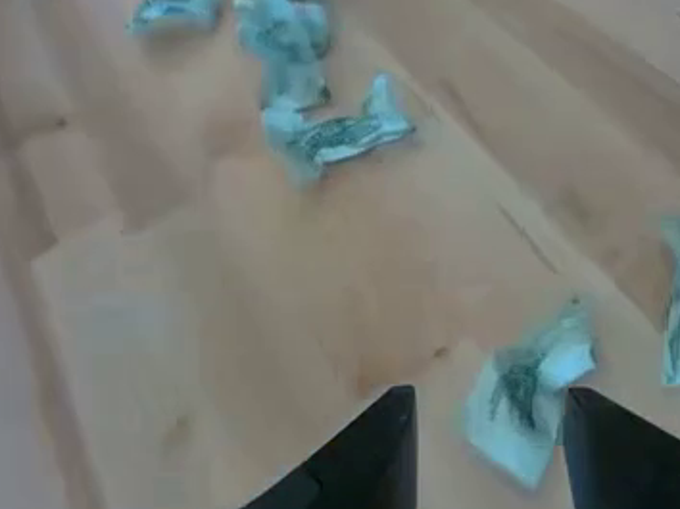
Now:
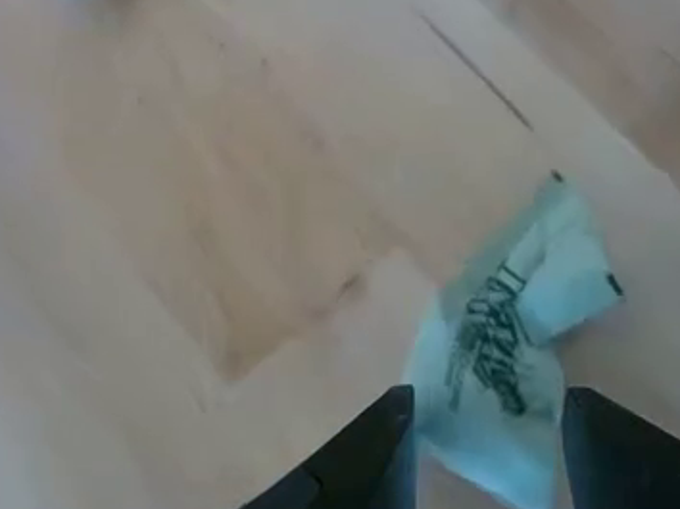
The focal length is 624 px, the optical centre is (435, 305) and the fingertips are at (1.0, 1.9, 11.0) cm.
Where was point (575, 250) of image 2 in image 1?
[576, 340]
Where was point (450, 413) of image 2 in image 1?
[489, 423]
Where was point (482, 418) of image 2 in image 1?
[509, 426]
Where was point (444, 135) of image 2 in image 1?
[507, 273]
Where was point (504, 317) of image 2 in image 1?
[530, 374]
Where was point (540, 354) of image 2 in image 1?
[548, 397]
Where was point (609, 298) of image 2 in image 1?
[590, 366]
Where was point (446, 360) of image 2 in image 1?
[492, 389]
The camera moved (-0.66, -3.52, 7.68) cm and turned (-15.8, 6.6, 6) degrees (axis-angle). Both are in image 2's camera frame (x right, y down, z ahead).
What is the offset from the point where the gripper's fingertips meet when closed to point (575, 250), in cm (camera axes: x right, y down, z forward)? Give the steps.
Match in image 1: (576, 340)
Lens distortion: small
Without the rotation = (576, 340) rotated by (15.8, -6.6, -6) degrees = (498, 155)
Disparity in y = 155 - 250 = -95 px
Pixels from centre = 155 - 305 = -150 px
Depth = (focal length * move down - pixels from centre * move ahead) / disparity = (624 * (-3.52) - (-150) * 7.68) / (-95) = (-2196.48 - (-1152)) / (-95) = -1044.48 / (-95) = 11.0 cm
Right of the camera = (x - centre x) * depth / focal length = (575 - 435) * 11.0 / 624 = 2.5 cm
Down from the camera = (y - centre y) * depth / focal length = (250 - 305) * 11.0 / 624 = -1.0 cm
From the fingertips = (right, down, depth) - fingertips = (2.5, -1.0, 11.0) - (1.0, 1.9, 11.0) = (1.5, -2.9, 0.0) cm
Is that point where the fingertips would close? no
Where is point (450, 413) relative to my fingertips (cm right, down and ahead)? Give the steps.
Match in image 1: (489, 423)
Lens distortion: small
Without the rotation = (489, 423) rotated by (15.8, -6.6, -6) degrees = (419, 247)
Disparity in y = 247 - 413 = -166 px
Pixels from centre = 247 - 305 = -58 px
Depth = (focal length * move down - pixels from centre * move ahead) / disparity = (624 * (-3.52) - (-58) * 7.68) / (-166) = (-2196.48 - (-445.44)) / (-166) = -1751.04 / (-166) = 10.5 cm
Right of the camera = (x - centre x) * depth / focal length = (450 - 435) * 10.5 / 624 = 0.3 cm
Down from the camera = (y - centre y) * depth / focal length = (413 - 305) * 10.5 / 624 = 1.8 cm
From the fingertips = (right, down, depth) - fingertips = (0.3, 1.8, 10.5) - (1.0, 1.9, 11.0) = (-0.7, -0.1, -0.5) cm
Is that point where the fingertips would close? yes
